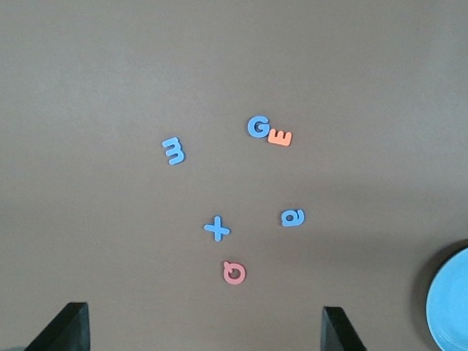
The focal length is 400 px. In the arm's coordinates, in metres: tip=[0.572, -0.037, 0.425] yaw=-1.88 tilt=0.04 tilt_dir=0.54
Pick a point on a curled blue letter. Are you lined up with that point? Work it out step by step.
Curled blue letter: at (258, 125)
Where the gripper would land: (233, 200)
Gap right in the image ~ 0.039 m
Gap up in the image ~ 0.110 m
Image right, in the arm's axes = (cos(yaw), sin(yaw)) = (cos(-1.88), sin(-1.88)) = (-0.304, -0.953)
Image up, in the arm's axes = (-sin(yaw), cos(yaw)) = (0.953, -0.304)
Move = gap right * image right + gap up * image up = 0.039 * (-0.304, -0.953) + 0.110 * (0.953, -0.304) = (0.093, -0.071) m
Target = tip + move = (0.572, -0.037) + (0.093, -0.071) = (0.665, -0.108) m
Distance to move = sqrt(0.093**2 + (-0.071)**2) = 0.117 m
Lined up (within 0.02 m)? 0.117 >= 0.02, so no
